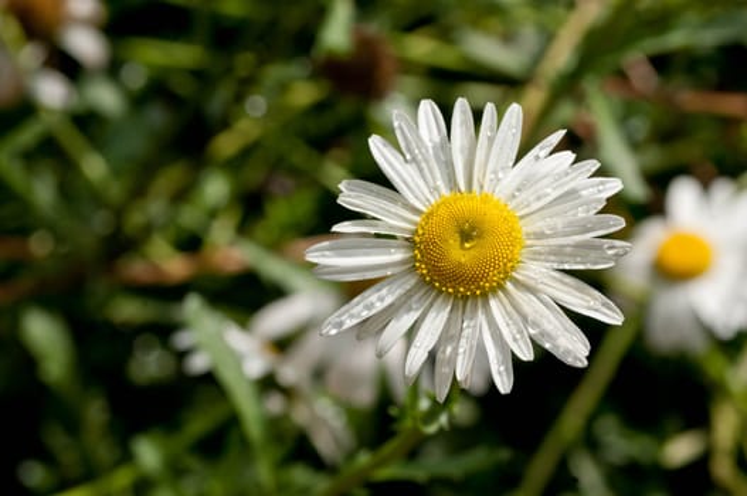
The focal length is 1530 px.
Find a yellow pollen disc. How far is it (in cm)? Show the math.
Position in the image: (467, 244)
Endpoints: (416, 265), (519, 223)
Span in the image = sqrt((519 - 416)^2 + (265 - 223)^2) = 111 px
Real span ≈ 1.7 cm
Depth = focal length * real span / span in the image = 1530 * 1.7 / 111 = 23.4 cm
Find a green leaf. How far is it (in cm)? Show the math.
Position in the image: (445, 465)
Endpoints: (373, 478), (509, 455)
Span in the image = sqrt((509 - 373)^2 + (478 - 455)^2) = 138 px
Real span ≈ 2.5 cm
Depth = focal length * real span / span in the image = 1530 * 2.5 / 138 = 27.7 cm
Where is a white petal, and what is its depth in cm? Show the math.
Position in the image: (570, 292)
Endpoints: (518, 268), (624, 318)
Span in the image = sqrt((624 - 518)^2 + (318 - 268)^2) = 117 px
Real span ≈ 1.7 cm
Depth = focal length * real span / span in the image = 1530 * 1.7 / 117 = 22.2 cm
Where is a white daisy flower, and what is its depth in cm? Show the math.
Position in the image: (474, 245)
Endpoints: (306, 254), (624, 243)
Span in the image = sqrt((624 - 306)^2 + (254 - 243)^2) = 318 px
Real span ≈ 4.8 cm
Depth = focal length * real span / span in the image = 1530 * 4.8 / 318 = 23.1 cm
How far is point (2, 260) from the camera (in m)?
0.370
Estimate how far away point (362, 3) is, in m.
0.386
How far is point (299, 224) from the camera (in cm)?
37.6
